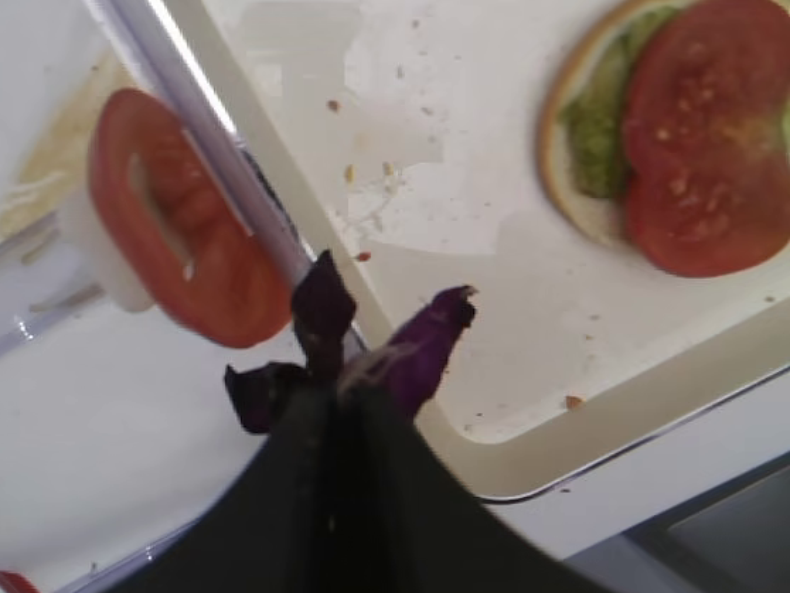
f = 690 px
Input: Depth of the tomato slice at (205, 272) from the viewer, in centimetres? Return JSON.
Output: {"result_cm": 21.5}
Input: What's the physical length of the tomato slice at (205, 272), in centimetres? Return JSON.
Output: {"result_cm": 8.4}
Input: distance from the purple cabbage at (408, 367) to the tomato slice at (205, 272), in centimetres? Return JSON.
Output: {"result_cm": 10.6}
